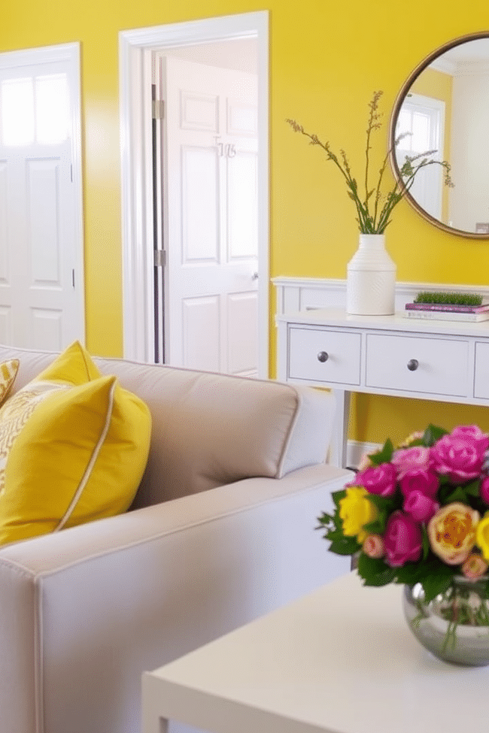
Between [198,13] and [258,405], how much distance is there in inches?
124

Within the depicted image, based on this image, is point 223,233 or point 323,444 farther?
point 223,233

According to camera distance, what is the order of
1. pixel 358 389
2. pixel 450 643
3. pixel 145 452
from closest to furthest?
pixel 450 643 < pixel 145 452 < pixel 358 389

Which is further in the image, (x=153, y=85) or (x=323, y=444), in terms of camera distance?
(x=153, y=85)

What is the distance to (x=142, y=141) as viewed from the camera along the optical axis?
5.30 metres

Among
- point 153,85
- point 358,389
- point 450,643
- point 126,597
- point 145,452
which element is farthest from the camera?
point 153,85

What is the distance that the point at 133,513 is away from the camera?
2036 mm

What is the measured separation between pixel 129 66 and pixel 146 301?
115 cm

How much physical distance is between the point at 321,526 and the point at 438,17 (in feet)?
10.4

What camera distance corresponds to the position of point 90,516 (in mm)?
2129

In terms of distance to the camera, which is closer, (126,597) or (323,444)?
(126,597)

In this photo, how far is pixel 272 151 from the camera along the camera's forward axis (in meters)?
4.77

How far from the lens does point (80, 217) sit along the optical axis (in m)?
5.55

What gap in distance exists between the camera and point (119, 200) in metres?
5.38

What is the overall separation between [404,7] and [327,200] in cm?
85

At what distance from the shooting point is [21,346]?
6045 millimetres

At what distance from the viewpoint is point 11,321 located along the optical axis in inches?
236

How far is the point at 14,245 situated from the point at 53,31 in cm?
117

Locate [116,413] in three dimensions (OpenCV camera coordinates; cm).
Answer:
(-25, 9, 213)

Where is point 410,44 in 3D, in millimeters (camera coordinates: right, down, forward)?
(668, -1297, 4304)

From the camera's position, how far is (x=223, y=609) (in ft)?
6.68

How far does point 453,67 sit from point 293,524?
8.59 ft

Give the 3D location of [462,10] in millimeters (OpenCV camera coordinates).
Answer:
(847, -1384, 4152)
